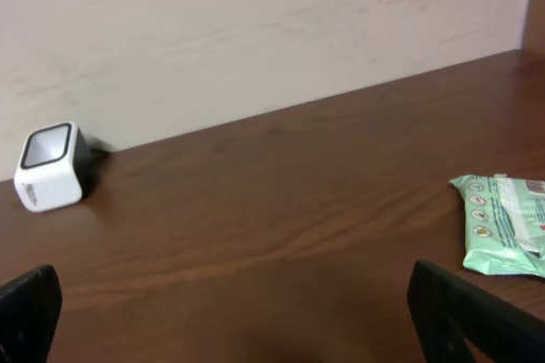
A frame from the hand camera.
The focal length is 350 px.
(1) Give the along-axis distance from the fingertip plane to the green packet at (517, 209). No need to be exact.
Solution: Estimated 17cm.
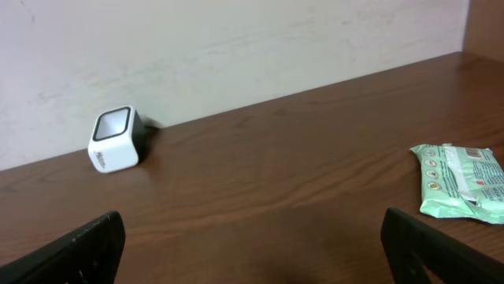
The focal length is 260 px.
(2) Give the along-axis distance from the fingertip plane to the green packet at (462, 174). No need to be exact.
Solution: Estimated 16cm.
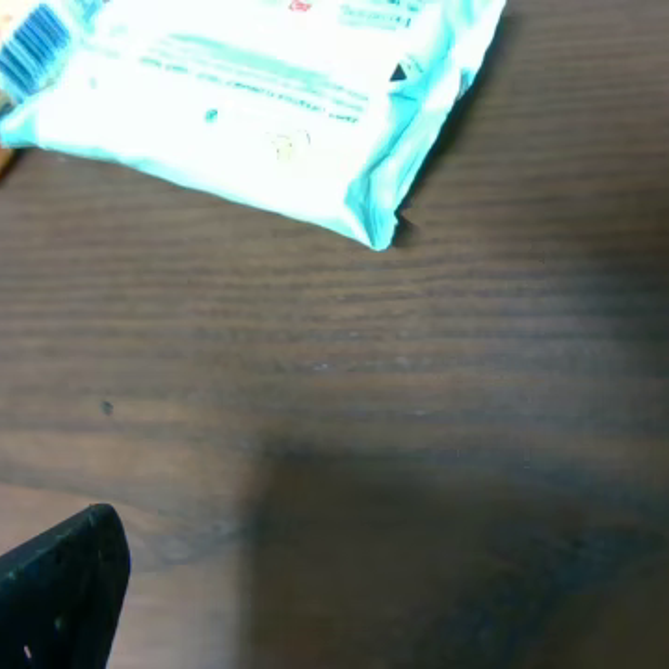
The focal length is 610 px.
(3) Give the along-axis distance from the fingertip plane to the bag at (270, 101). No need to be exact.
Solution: Estimated 8cm.
